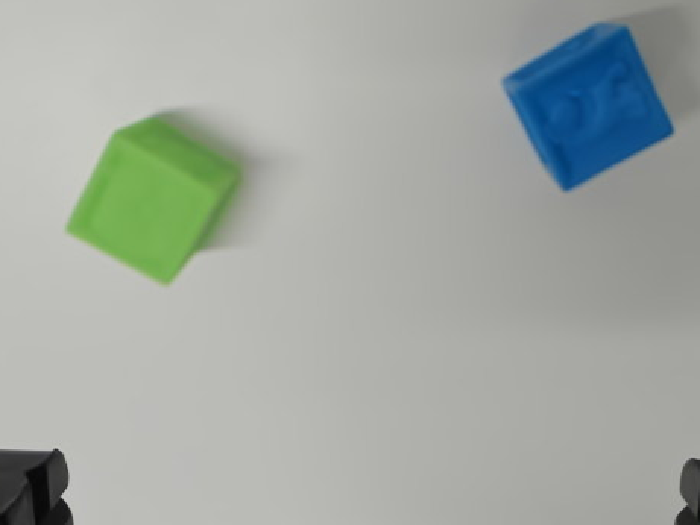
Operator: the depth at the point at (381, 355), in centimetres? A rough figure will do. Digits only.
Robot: 44
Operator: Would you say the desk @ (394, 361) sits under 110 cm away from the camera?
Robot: yes
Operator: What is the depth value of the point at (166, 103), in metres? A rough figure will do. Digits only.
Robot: 0.41
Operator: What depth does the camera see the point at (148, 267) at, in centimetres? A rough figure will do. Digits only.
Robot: 38
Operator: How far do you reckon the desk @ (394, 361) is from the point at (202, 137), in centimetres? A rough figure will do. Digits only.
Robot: 16
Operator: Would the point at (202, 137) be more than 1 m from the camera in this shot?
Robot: no
